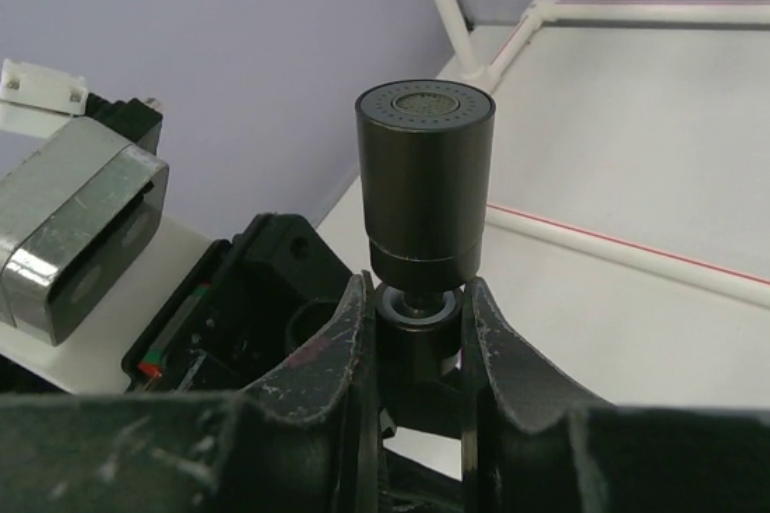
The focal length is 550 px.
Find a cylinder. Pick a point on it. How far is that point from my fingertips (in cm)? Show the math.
Where the fingertips would meet: pixel (427, 288), depth ≈ 14.9 cm
Cylinder: pixel (424, 132), depth ≈ 9.8 cm
Forward = object depth - fingertip depth = 9.8 - 14.9 = -5.1 cm
Right of the fingertips ≈ 0.1 cm
Down from the fingertips ≈ -3.5 cm
Total distance = sqrt(forward^2 + right^2 + down^2) = sqrt((-5.1)^2 + 0.1^2 + (-3.5)^2) = 6.2 cm
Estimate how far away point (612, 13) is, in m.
0.785
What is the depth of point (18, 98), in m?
0.133
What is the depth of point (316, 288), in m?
0.178
